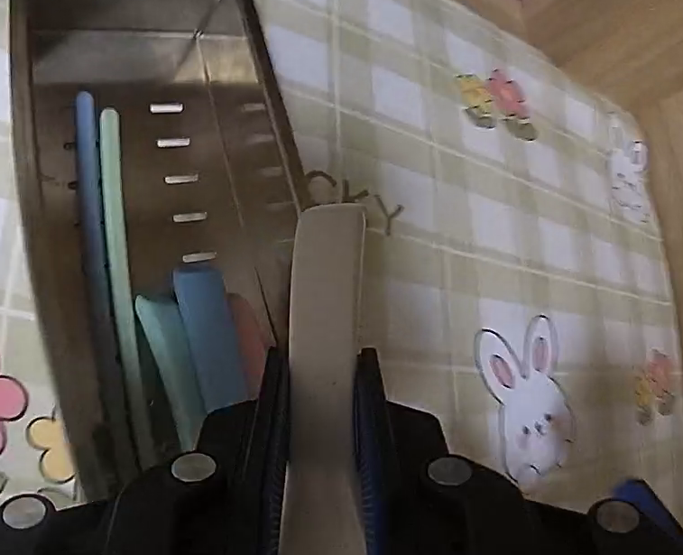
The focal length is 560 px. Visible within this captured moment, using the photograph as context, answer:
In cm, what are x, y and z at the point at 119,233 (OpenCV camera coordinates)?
(-7.7, -1.4, 18.3)

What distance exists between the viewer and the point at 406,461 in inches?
3.45

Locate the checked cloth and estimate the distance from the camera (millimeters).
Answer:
[458,198], 303 millimeters

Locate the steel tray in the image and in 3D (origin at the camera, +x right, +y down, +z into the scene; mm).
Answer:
(143, 126), at (-79, -59, 206)

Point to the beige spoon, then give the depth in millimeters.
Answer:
(328, 432), 120 millimeters

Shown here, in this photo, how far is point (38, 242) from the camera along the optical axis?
0.14 m

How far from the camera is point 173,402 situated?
168mm

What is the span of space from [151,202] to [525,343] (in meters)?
0.21

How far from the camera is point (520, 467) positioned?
276 millimetres

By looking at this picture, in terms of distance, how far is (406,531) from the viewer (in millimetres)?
74

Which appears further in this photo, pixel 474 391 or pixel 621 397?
pixel 621 397

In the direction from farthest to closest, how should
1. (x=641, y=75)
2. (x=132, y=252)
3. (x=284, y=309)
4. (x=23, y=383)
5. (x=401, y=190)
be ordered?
(x=641, y=75), (x=401, y=190), (x=284, y=309), (x=132, y=252), (x=23, y=383)

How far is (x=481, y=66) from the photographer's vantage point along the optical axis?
359mm

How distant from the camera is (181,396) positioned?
0.17m

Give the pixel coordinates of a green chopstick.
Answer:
(115,207)

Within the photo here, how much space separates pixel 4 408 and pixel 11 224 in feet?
0.21

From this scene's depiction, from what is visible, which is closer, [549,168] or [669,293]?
[549,168]

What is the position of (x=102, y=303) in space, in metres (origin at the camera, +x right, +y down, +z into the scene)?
(-0.079, 0.010, 0.173)

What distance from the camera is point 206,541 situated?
0.07 meters

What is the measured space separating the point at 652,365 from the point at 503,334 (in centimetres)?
19.2

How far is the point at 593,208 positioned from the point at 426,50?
7.09 inches
